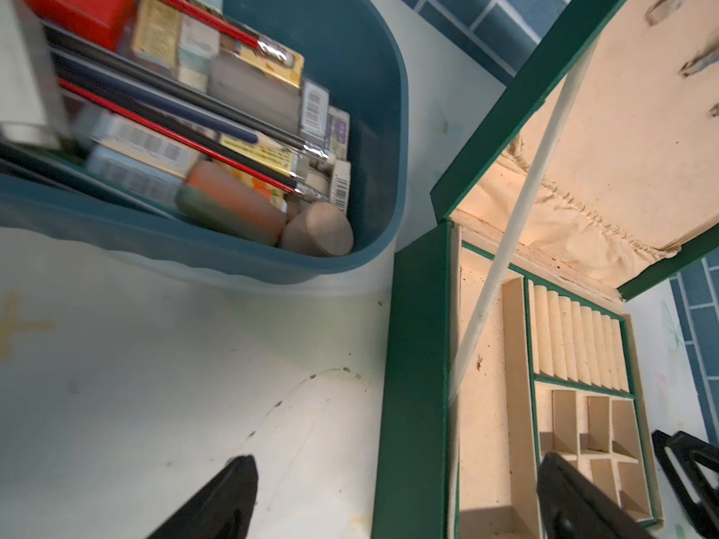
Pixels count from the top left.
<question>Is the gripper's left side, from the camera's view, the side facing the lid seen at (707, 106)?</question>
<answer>no</answer>
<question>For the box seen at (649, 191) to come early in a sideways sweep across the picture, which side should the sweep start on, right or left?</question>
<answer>right</answer>
